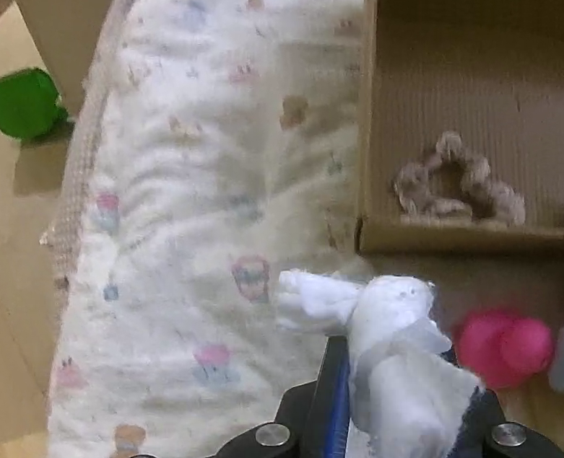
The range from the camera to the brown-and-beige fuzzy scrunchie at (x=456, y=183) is 26 cm.
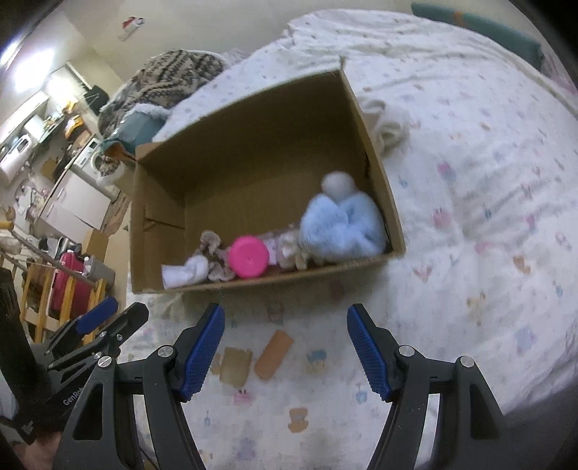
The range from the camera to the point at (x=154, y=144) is 27 cm.
